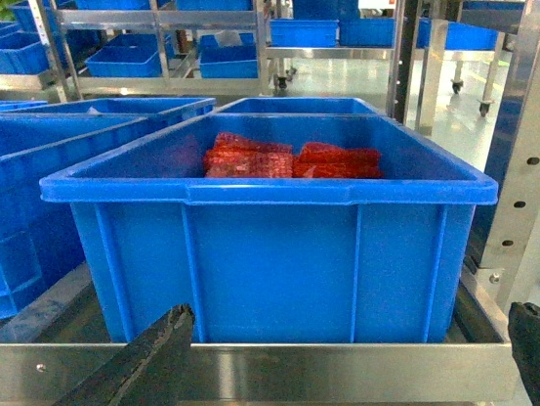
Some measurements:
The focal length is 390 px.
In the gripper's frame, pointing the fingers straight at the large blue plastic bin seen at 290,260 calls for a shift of 3.0 centimetres to the left and 10.7 centimetres down.
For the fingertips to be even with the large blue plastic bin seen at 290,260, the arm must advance 18.5 centimetres.
